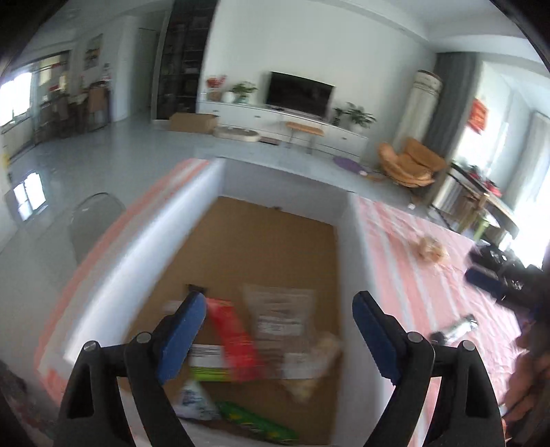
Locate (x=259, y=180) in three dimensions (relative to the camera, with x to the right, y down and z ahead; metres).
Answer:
(-0.043, -0.128, 0.468)

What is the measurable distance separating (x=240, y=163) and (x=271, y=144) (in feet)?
7.850

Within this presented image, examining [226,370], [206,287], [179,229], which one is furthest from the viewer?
[179,229]

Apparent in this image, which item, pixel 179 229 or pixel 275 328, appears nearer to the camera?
pixel 275 328

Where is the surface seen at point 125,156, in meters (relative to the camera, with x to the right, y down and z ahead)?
(-1.753, -0.911, 1.839)

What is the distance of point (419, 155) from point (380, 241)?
2.452 m

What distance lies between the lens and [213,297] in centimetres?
29.7

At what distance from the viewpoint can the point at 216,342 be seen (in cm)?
24.0

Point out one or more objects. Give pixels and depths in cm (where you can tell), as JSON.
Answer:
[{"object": "red packet", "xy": [237, 340], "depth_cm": 22.4}, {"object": "dark-ended stick pack", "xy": [455, 328]}, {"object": "striped desk", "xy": [419, 275], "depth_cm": 44.2}, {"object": "box", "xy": [345, 247], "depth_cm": 39.6}, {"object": "green packet", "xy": [254, 421]}, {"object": "bread roll", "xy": [430, 249], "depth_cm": 47.2}]

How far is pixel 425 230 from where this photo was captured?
63.4 cm

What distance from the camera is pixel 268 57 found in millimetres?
2166

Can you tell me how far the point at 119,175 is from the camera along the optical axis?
1.556 metres

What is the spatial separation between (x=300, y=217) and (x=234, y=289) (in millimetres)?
253

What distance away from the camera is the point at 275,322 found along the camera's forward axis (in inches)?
10.55

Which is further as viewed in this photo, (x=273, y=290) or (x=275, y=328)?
(x=273, y=290)

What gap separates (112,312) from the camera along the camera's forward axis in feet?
0.599

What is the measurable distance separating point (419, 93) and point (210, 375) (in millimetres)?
3390

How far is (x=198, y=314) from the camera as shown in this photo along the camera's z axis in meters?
0.095
